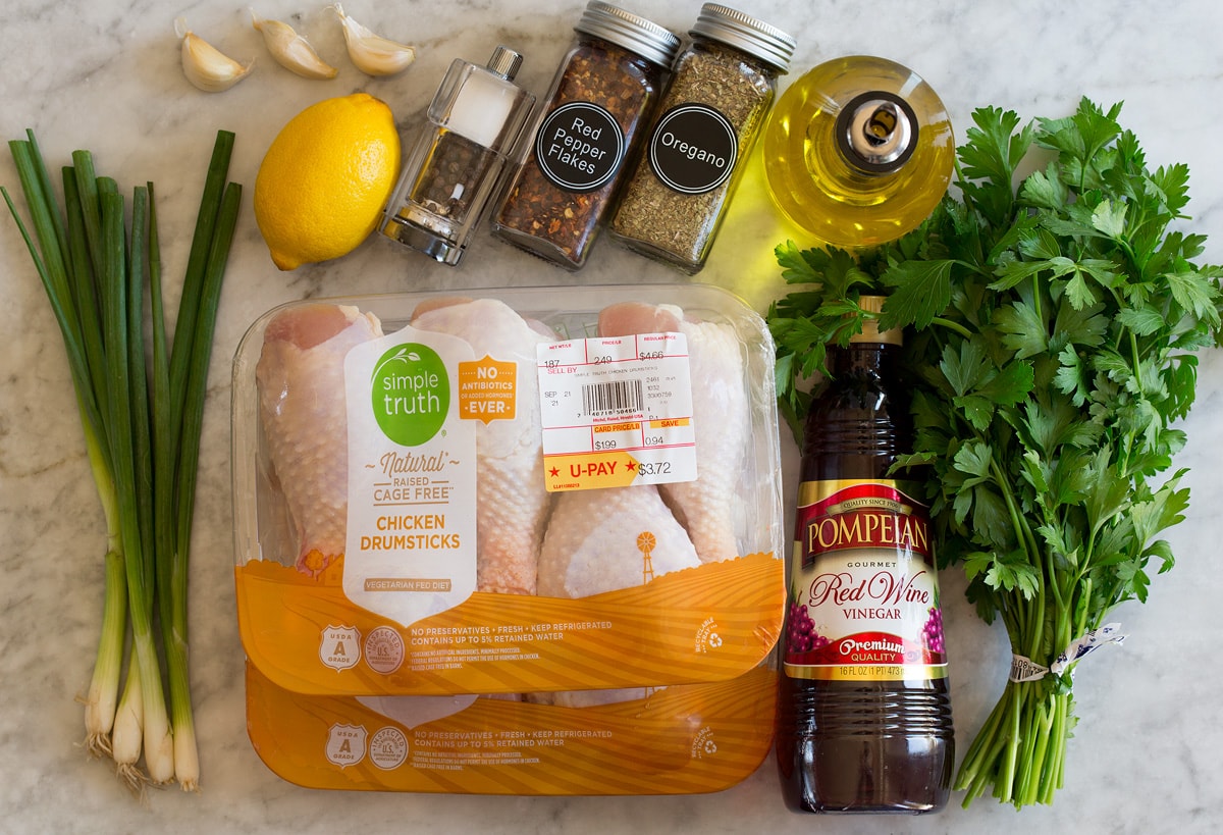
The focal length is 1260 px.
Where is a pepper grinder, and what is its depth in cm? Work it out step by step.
Pixel: (460, 156)
Endpoints: (416, 249), (509, 50)
Apparent span = √((509 - 416)² + (249 - 50)²) = 220 px
True span ≈ 10.1 cm
Distance from the camera = focal length × true span / apparent span = 1260 × 10.1 / 220 = 57.8 cm
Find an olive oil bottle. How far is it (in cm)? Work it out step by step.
Pixel: (858, 151)
Endpoints: (790, 219), (924, 83)
Apparent span = √((924 - 790)² + (219 - 83)²) = 191 px
True span ≈ 8.7 cm
Distance from the camera = focal length × true span / apparent span = 1260 × 8.7 / 191 = 57.4 cm
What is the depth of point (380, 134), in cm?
58.2
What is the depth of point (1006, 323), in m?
0.539
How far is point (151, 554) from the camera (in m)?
0.602
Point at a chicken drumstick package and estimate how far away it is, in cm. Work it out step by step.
Pixel: (507, 489)
Endpoints: (237, 500), (776, 480)
Apparent span = √((776 - 237)² + (500 - 480)²) = 539 px
True span ≈ 22.9 cm
Distance from the camera = focal length × true span / apparent span = 1260 × 22.9 / 539 = 53.5 cm
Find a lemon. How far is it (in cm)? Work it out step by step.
Pixel: (326, 178)
Endpoints: (276, 266), (374, 98)
Apparent span = √((374 - 276)² + (266 - 98)²) = 194 px
True span ≈ 8.8 cm
Distance from the camera = focal length × true span / apparent span = 1260 × 8.8 / 194 = 57.2 cm
